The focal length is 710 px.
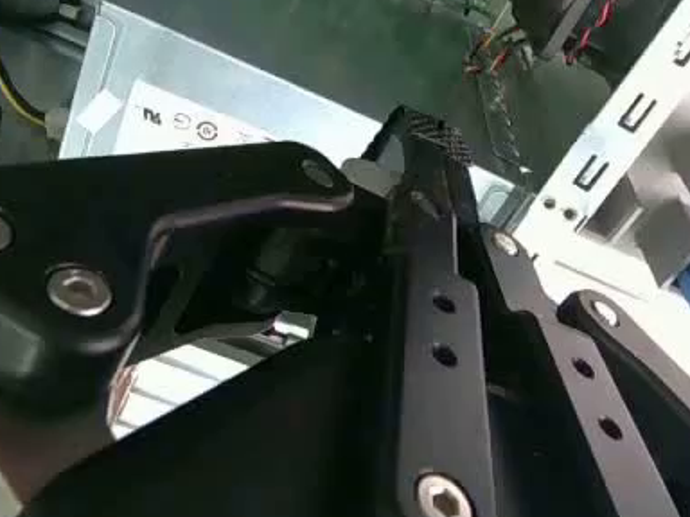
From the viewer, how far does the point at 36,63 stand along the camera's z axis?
342mm

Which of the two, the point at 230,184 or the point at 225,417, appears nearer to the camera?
the point at 225,417

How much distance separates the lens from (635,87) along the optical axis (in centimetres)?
18.6

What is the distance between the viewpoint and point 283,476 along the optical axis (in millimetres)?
73

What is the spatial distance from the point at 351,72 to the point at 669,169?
0.760 feet

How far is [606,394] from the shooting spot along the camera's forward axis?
9.4cm

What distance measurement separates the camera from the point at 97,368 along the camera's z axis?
0.239 feet

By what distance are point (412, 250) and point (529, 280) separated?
2.6 cm

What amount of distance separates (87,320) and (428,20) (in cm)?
27.7

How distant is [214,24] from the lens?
0.715 ft

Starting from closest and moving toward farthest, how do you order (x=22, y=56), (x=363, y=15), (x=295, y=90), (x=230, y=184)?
(x=230, y=184)
(x=295, y=90)
(x=363, y=15)
(x=22, y=56)

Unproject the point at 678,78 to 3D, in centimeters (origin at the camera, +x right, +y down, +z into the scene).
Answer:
(8.9, -4.8, 18.3)

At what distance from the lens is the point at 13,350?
7.0 cm

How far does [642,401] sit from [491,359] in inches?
0.92

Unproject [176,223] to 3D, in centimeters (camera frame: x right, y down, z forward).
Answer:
(-2.1, -0.5, 9.2)

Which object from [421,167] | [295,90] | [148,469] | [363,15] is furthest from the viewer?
[363,15]

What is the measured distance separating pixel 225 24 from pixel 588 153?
11.8cm

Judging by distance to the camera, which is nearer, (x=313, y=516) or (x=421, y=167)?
(x=313, y=516)

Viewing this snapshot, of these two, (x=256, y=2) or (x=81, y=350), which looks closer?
(x=81, y=350)

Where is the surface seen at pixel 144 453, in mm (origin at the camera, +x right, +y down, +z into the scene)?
(-19, 18, 69)

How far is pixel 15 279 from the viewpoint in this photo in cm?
7.2

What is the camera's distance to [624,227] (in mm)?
361
